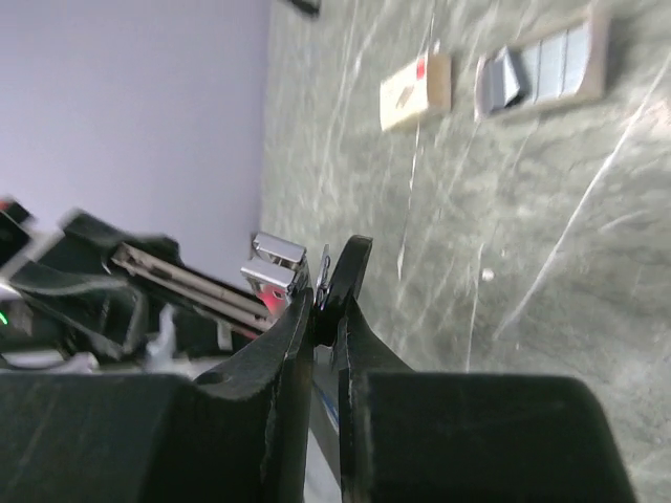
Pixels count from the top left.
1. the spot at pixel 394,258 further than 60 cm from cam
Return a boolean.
false
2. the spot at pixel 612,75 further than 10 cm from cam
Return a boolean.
true
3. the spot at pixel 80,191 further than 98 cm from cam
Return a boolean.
false
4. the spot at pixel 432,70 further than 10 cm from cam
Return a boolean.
true
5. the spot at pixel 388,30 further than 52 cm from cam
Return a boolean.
false
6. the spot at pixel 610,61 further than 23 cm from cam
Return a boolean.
false
